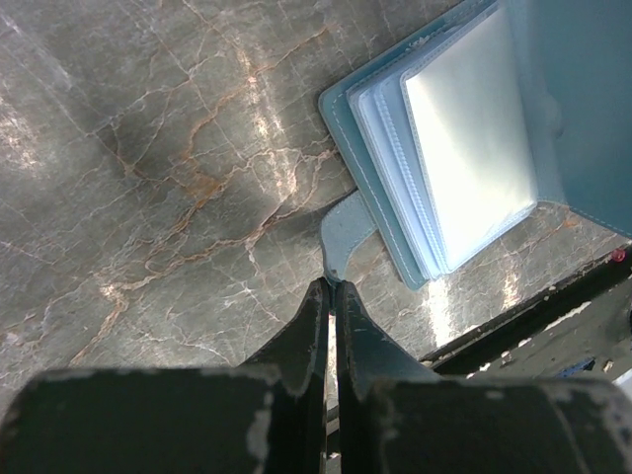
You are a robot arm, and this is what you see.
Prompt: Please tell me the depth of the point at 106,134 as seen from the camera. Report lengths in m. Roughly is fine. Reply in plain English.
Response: Seen from the camera, the point at 106,134 lies at a depth of 0.13 m.

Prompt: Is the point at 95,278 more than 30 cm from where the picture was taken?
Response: Nope.

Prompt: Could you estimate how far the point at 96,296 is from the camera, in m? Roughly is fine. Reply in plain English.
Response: The depth of the point at 96,296 is 0.15 m.

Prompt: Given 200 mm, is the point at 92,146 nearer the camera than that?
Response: Yep.

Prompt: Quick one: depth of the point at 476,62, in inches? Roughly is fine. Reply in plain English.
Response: The point at 476,62 appears at a camera distance of 6 in.

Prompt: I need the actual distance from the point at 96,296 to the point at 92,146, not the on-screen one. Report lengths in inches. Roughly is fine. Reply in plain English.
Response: The segment joining the point at 96,296 and the point at 92,146 has a length of 2 in.

